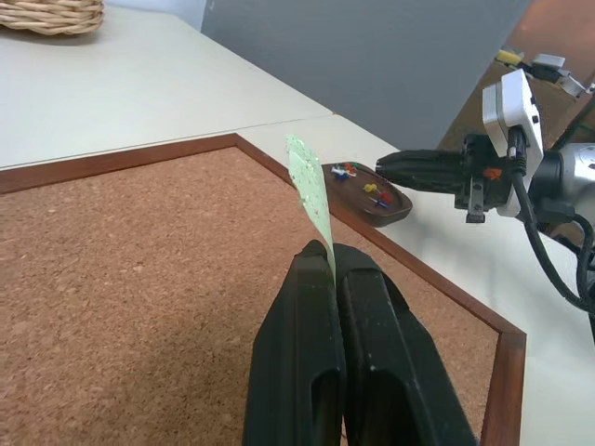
The spot at pixel (564, 157) sits deeper in the scene than the spot at pixel (79, 182), by 5.9 centimetres.
Of the two, the spot at pixel (476, 239) and the spot at pixel (486, 306), the farther is the spot at pixel (476, 239).
